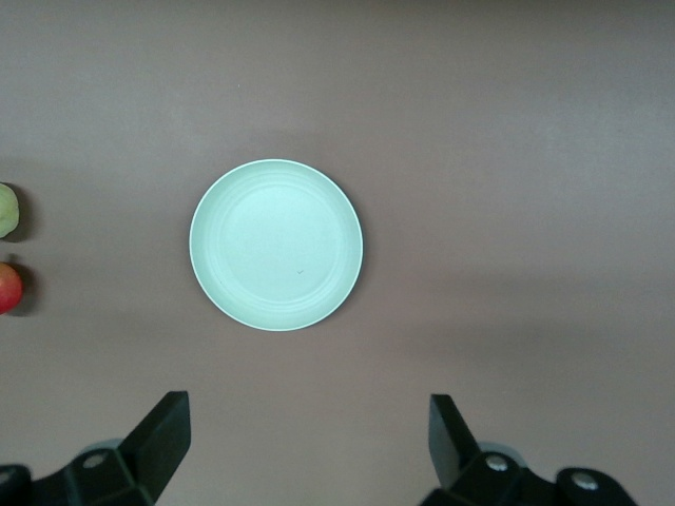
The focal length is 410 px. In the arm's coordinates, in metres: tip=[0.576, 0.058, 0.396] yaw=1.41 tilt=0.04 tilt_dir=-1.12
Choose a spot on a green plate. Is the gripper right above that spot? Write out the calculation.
Green plate: pixel (277, 246)
Where the gripper would land: (338, 260)
Error right in the image ~ -0.081 m
Error up in the image ~ 0.019 m
Image right, in the arm's axes = (cos(yaw), sin(yaw)) = (cos(1.41), sin(1.41)) = (0.160, 0.987)
Image up, in the arm's axes = (-sin(yaw), cos(yaw)) = (-0.987, 0.160)
Move = error right * image right + error up * image up = -0.081 * (0.160, 0.987) + 0.019 * (-0.987, 0.160) = (-0.032, -0.077) m
Goal = tip + move = (0.576, 0.058) + (-0.032, -0.077) = (0.544, -0.019) m
Distance to move = sqrt((-0.032)**2 + (-0.077)**2) = 0.083 m
Lined up (within 0.02 m)? 0.083 >= 0.02, so no
